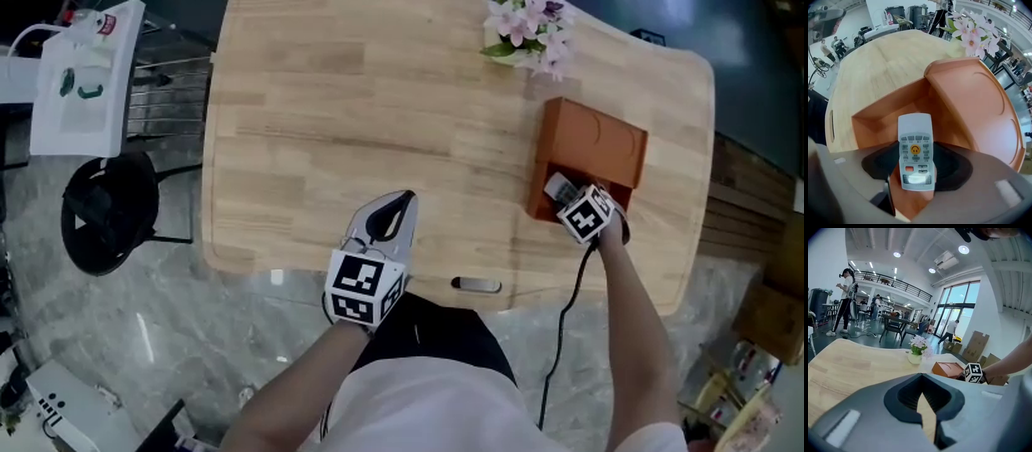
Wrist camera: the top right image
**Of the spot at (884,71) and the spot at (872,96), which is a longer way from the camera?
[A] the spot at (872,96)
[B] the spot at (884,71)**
[B] the spot at (884,71)

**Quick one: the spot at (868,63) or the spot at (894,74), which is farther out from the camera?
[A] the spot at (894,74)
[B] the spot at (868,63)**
[B] the spot at (868,63)

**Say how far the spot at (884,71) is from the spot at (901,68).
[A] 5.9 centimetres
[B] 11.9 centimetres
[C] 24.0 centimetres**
[A] 5.9 centimetres

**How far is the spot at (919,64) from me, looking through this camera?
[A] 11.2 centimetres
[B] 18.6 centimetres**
[B] 18.6 centimetres

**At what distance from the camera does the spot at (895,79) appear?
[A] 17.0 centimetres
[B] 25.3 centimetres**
[A] 17.0 centimetres

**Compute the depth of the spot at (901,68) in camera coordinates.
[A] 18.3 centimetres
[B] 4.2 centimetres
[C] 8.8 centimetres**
[A] 18.3 centimetres

